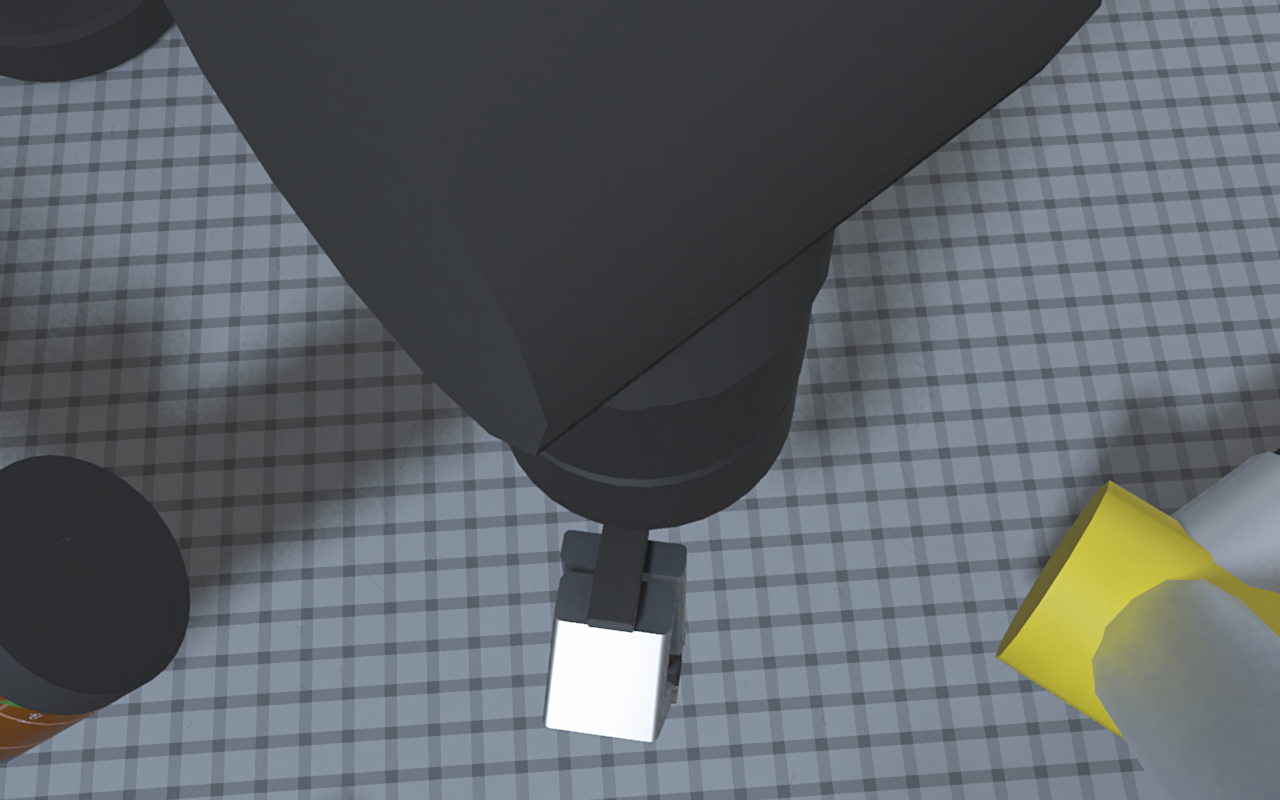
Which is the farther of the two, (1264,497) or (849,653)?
(849,653)

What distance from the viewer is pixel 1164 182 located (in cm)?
68.2

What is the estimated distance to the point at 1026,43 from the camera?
0.688 ft

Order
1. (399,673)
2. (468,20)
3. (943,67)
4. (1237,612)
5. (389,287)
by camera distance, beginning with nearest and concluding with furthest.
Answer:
(468,20) < (943,67) < (389,287) < (1237,612) < (399,673)

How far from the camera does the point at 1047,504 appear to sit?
0.620 metres

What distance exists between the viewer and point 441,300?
196mm

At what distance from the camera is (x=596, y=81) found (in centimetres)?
16.8

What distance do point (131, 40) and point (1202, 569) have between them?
52.6 cm

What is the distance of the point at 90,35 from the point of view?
674mm

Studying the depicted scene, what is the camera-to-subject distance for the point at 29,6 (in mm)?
675

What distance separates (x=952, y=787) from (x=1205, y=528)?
150 millimetres

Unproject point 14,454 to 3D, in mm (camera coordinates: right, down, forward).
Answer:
(-268, 23, 626)

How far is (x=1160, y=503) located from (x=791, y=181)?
479 millimetres

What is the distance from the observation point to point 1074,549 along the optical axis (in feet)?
1.582

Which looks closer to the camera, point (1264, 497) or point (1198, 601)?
point (1198, 601)

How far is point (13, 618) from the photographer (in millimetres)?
363

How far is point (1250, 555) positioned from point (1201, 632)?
64mm

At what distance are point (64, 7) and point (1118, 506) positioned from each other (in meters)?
0.512

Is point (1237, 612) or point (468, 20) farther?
point (1237, 612)

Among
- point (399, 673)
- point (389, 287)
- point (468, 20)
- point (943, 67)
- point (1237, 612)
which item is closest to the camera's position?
point (468, 20)

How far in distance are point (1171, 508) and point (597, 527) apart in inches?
9.58

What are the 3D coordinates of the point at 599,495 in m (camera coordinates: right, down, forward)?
(-0.009, 0.020, 0.313)

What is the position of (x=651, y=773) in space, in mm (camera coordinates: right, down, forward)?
(5, 147, 575)
